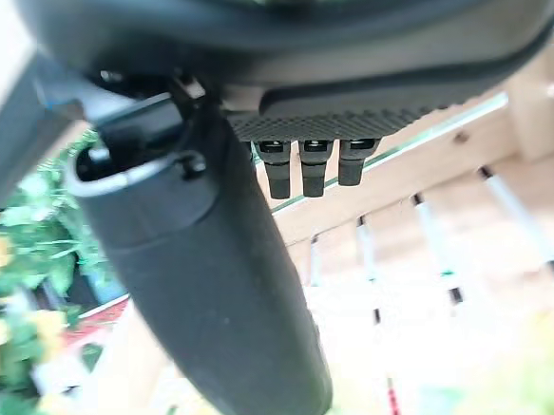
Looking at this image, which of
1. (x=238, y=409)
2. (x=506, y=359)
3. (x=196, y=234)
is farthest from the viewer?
(x=506, y=359)

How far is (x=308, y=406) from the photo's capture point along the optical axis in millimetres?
100

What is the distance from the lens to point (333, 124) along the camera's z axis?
0.315 ft

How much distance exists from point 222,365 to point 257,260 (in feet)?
0.112

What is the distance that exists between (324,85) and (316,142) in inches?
2.78

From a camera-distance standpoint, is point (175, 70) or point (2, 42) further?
point (2, 42)

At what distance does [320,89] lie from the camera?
0.068 metres

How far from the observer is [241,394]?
87 mm

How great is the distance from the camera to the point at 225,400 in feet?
0.283

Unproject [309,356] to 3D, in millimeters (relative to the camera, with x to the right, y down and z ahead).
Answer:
(11, 50, 93)

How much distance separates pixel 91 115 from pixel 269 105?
0.041 m

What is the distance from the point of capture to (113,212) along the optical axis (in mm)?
57

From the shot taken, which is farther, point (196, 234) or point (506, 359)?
point (506, 359)

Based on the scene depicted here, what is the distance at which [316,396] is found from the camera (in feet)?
0.330

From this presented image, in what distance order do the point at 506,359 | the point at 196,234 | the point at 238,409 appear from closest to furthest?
1. the point at 196,234
2. the point at 238,409
3. the point at 506,359

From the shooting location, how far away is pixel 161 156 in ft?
0.188

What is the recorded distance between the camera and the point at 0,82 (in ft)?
0.344

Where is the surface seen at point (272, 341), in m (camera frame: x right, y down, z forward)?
(-0.001, 0.039, 0.081)

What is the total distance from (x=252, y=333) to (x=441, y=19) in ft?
0.258

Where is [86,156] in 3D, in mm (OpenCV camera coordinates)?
(-40, -11, 61)

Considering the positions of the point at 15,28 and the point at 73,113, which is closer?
the point at 73,113

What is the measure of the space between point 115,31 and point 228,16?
0.081 feet

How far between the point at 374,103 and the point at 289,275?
0.171ft
